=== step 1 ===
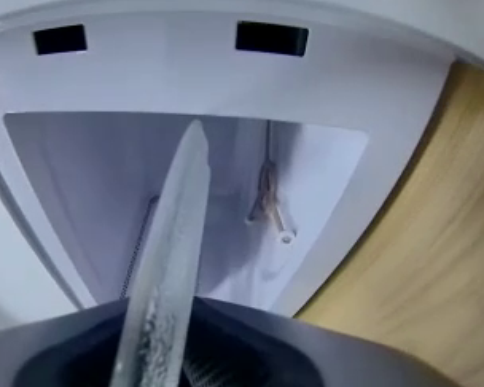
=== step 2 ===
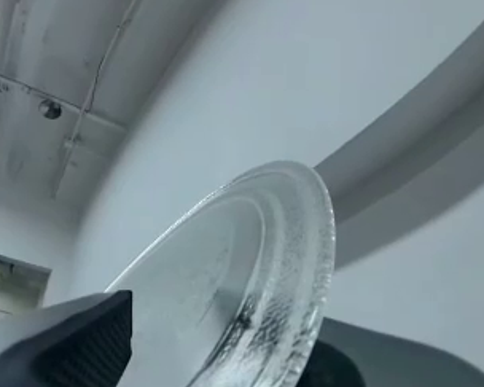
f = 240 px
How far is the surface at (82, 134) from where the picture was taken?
About 202.1 cm.
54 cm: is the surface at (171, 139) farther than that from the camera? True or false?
True.
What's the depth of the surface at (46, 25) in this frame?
About 130.2 cm.
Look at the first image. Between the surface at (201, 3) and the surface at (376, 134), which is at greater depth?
The surface at (376, 134).
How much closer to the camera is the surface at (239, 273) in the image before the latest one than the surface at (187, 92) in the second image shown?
84.2 cm.
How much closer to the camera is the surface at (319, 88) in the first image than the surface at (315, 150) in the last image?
41.8 cm.
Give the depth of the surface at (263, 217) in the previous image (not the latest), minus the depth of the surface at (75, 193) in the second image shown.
-230.3 cm.
